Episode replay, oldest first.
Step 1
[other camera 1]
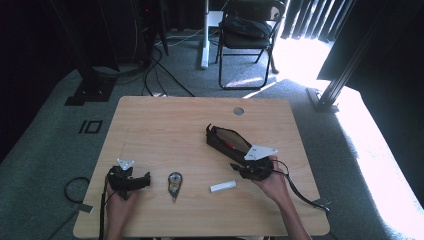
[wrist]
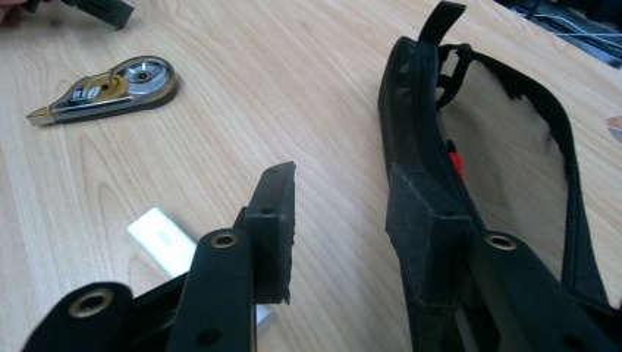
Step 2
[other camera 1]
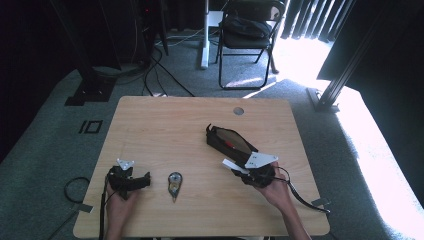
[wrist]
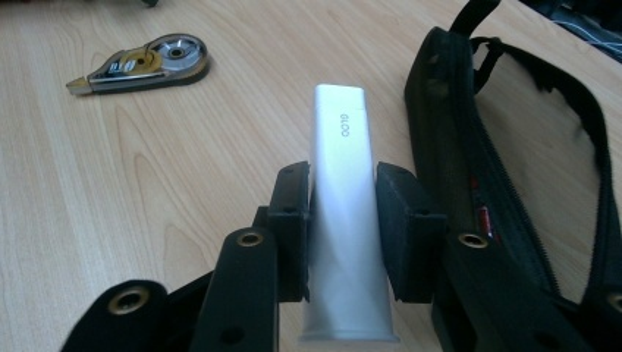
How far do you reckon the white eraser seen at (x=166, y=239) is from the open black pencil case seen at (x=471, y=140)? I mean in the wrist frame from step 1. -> It's about 22.8 centimetres.
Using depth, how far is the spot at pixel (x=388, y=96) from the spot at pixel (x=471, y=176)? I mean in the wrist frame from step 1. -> ~8.8 centimetres
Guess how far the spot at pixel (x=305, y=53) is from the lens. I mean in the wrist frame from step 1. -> 30.3 centimetres or so.
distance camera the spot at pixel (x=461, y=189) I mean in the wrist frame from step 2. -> Approximately 14.8 centimetres.
